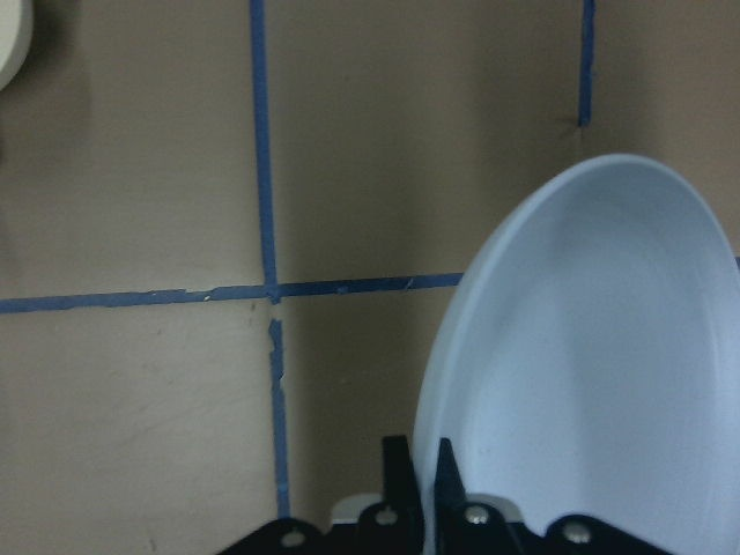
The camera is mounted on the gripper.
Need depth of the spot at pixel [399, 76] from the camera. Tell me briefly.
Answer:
The depth of the spot at pixel [399, 76] is 38.8 cm.
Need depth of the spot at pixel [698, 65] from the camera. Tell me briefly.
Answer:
The depth of the spot at pixel [698, 65] is 41.2 cm.
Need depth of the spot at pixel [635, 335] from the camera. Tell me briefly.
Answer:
The depth of the spot at pixel [635, 335] is 22.6 cm.
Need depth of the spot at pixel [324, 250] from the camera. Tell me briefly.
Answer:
The depth of the spot at pixel [324, 250] is 40.6 cm.
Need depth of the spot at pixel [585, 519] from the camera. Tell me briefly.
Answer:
The depth of the spot at pixel [585, 519] is 11.3 cm.
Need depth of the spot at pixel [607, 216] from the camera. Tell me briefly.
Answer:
The depth of the spot at pixel [607, 216] is 20.6 cm.
